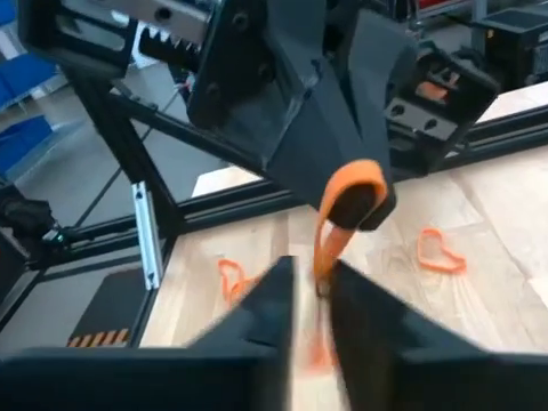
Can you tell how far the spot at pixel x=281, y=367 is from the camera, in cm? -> Approximately 5.8 centimetres.
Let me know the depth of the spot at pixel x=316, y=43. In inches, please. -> Approximately 4.5 inches.
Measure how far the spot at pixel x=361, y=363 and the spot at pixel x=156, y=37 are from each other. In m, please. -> Approximately 0.129 metres.
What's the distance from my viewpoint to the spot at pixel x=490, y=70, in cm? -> Approximately 203.2 centimetres.
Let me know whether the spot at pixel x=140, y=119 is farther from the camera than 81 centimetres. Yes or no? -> No.
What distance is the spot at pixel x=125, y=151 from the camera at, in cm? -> Approximately 51.3 centimetres.
